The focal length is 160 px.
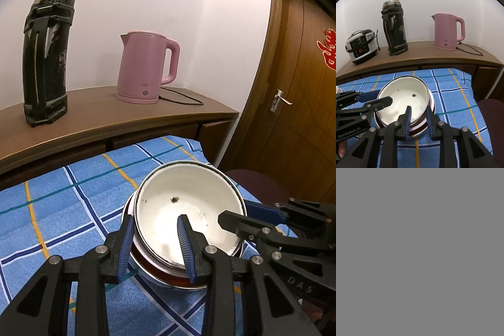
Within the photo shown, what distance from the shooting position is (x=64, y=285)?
4.8cm

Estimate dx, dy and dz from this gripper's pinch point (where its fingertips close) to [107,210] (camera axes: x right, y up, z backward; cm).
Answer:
(-6.9, -1.5, -6.9)

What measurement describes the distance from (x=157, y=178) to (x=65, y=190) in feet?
0.495

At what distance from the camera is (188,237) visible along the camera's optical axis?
8.9 centimetres

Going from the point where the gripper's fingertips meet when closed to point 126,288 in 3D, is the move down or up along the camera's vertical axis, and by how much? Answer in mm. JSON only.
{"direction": "down", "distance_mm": 85}

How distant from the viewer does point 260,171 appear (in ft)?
3.052

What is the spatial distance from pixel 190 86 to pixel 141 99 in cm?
62.5

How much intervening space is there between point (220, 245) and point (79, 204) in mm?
184

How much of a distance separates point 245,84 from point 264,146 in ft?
1.351

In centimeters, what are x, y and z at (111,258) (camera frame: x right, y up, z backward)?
(-2.8, -4.6, -6.8)

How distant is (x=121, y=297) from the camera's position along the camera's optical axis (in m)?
0.117

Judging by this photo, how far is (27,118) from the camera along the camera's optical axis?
23.5 centimetres

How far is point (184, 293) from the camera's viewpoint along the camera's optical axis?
0.441 ft

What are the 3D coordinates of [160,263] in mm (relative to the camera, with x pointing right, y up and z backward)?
(-5, -69, -100)

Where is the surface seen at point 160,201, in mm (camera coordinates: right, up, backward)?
(-8, -36, -169)

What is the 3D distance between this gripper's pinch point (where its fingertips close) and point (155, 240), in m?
0.032

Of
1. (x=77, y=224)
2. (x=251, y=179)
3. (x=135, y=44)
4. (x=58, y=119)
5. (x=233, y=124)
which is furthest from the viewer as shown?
(x=233, y=124)

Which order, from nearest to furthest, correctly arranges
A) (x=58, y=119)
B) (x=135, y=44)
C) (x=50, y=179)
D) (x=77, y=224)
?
(x=77, y=224) → (x=50, y=179) → (x=58, y=119) → (x=135, y=44)

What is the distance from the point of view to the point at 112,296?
0.378ft

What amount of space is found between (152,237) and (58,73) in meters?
0.352

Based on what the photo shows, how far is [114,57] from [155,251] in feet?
2.365

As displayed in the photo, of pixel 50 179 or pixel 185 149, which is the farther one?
pixel 185 149

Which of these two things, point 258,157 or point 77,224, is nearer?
point 77,224

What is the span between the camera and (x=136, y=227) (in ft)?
0.362

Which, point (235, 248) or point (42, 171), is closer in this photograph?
point (235, 248)

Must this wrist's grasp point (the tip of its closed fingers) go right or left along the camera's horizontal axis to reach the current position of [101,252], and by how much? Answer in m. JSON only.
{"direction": "left", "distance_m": 0.022}

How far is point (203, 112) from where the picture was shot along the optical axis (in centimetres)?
52.3
